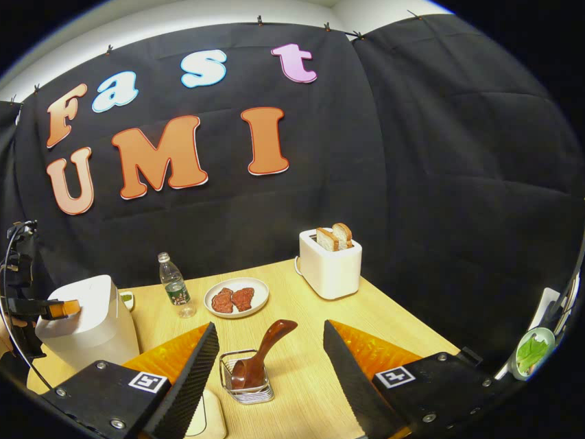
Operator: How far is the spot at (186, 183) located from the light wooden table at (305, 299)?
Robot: About 0.592 m.
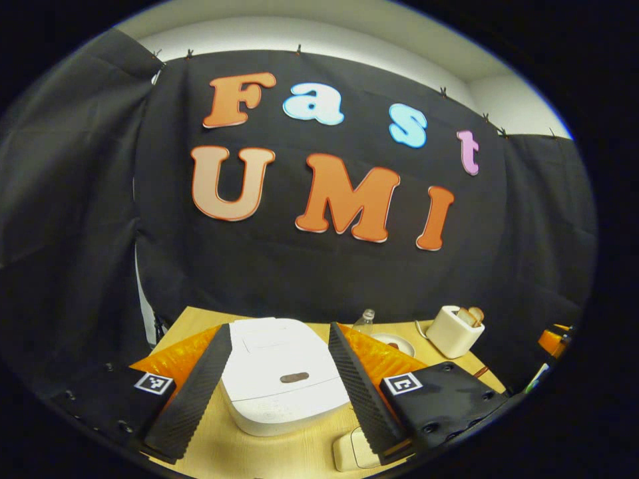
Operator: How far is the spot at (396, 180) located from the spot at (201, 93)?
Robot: About 0.868 m.
